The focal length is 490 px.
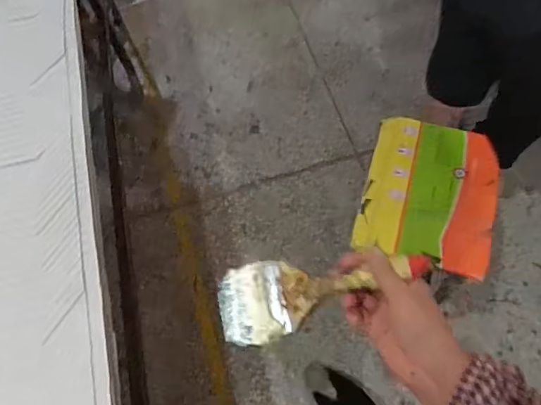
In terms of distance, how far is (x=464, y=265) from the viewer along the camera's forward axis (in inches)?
34.16

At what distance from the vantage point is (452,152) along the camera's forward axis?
992mm

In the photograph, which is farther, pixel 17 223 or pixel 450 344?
pixel 17 223

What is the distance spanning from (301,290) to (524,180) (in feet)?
4.571

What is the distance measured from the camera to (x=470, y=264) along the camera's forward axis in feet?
2.849

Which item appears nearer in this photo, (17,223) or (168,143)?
(17,223)

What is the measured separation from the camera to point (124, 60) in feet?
6.250

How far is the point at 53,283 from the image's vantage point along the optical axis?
27.62 inches

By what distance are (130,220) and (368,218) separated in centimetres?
90.1

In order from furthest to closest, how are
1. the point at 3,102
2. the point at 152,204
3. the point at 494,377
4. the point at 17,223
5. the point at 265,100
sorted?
the point at 265,100 → the point at 152,204 → the point at 3,102 → the point at 17,223 → the point at 494,377

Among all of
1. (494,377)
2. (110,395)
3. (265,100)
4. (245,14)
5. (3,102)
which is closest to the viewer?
(494,377)

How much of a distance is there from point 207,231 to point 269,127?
0.441 metres

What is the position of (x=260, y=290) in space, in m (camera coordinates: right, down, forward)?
(-0.009, 0.085, 0.466)

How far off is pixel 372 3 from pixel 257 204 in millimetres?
1063

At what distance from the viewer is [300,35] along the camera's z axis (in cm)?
197.5

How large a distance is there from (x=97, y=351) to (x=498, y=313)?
1.178m

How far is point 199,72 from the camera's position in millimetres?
1903

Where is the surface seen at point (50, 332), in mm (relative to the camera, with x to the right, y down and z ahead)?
(-309, 183, 681)

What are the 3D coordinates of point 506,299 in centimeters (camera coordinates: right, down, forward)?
(69.7, 28.7, 143.7)

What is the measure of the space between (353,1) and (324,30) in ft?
0.677

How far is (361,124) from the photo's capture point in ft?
5.631

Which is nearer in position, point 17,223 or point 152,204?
point 17,223

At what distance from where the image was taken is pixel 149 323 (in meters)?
1.444
